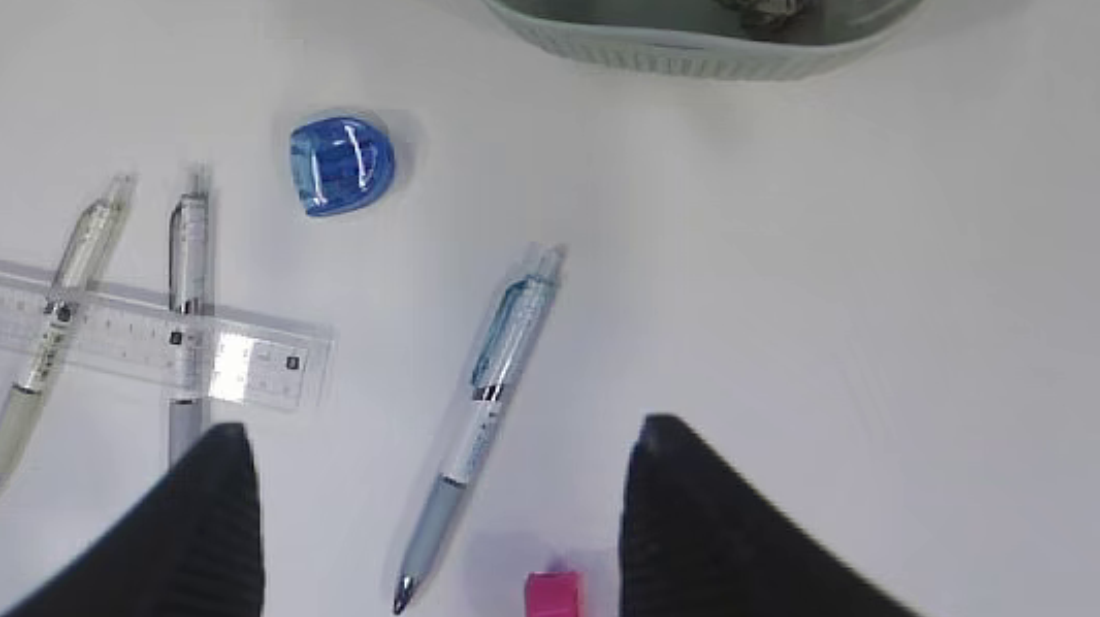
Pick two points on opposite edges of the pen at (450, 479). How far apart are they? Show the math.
True span ≈ 15.0 cm
Edge pixels: (394, 613), (547, 250)
Apparent span = sqrt((547 - 394)^2 + (613 - 250)^2) = 394 px
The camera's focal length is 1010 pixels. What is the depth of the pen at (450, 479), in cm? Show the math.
Depth = focal length * true span / apparent span = 1010 * 15.0 / 394 = 38.5 cm
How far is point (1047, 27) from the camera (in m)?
0.367
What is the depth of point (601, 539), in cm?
38.2
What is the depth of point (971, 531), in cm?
35.7
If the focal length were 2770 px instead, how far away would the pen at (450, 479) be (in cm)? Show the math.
Depth = focal length * true span / apparent span = 2770 * 15.0 / 394 = 105.5 cm
